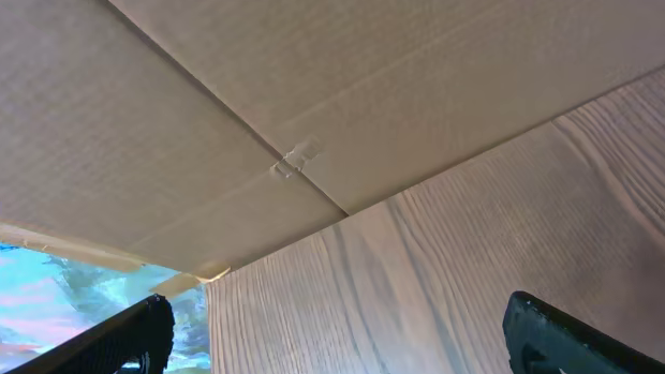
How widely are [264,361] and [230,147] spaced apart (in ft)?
0.79

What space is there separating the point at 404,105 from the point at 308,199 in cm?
13.9

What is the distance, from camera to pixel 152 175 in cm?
27.1

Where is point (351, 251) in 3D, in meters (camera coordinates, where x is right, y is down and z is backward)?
(0.021, 0.071, -0.384)

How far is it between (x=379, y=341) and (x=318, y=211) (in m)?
0.14

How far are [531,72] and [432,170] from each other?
5.06 inches

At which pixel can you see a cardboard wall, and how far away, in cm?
(308, 103), 24.9 cm

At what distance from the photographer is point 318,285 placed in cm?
38.2

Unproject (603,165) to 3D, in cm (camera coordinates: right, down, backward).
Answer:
(25.2, -2.0, -32.3)

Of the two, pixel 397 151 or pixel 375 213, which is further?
pixel 375 213

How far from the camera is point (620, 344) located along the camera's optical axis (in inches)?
2.64

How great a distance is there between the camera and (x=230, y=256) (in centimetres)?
42.1

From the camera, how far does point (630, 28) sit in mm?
284

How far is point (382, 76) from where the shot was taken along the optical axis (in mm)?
246

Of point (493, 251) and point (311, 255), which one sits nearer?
point (493, 251)

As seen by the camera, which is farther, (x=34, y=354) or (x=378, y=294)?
(x=34, y=354)

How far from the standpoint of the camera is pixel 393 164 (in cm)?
34.3

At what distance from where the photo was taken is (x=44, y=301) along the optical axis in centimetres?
40.5
